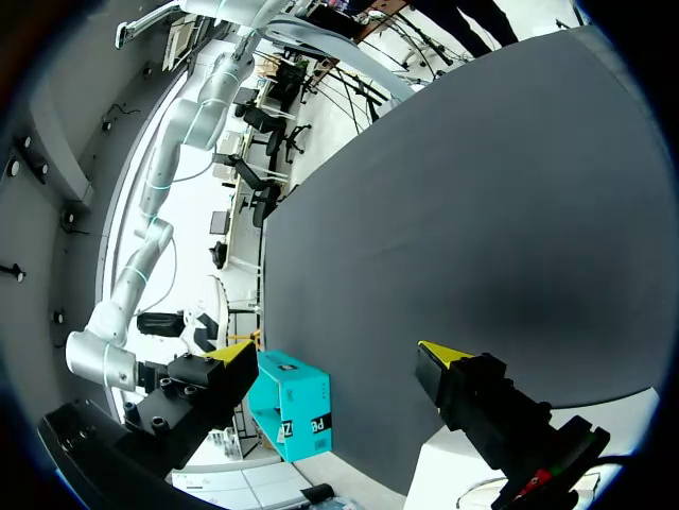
Estimate the camera's range to the spot at x=488, y=240.
The spot at x=488, y=240 appears at a camera distance of 294 mm.
I wonder if the spot at x=197, y=168 is further away from the camera than the spot at x=493, y=171. (yes/no)
yes
Tell me the distance between the camera and the spot at x=256, y=108.
The distance from the camera to the spot at x=256, y=108 is 2571 mm.
What distance is the spot at x=475, y=99 from the camera at?
The spot at x=475, y=99 is at a depth of 295 mm.
Who's closer to the camera, the spot at x=253, y=200 or the spot at x=366, y=354?
Measured from the camera, the closer of the spot at x=253, y=200 and the spot at x=366, y=354 is the spot at x=366, y=354.
If you stretched a string from the spot at x=253, y=200 straight to the spot at x=493, y=171, how long would it be?
The segment joining the spot at x=253, y=200 and the spot at x=493, y=171 has a length of 2304 mm.
Taking depth into account, what's the distance between the spot at x=256, y=108 and the spot at x=475, y=99?
The real-world distance between the spot at x=256, y=108 and the spot at x=475, y=99 is approximately 3300 mm.
Measure the spot at x=366, y=354 to the spot at x=488, y=240, straight line.
The distance from the spot at x=366, y=354 to the spot at x=488, y=240 is 355 mm.
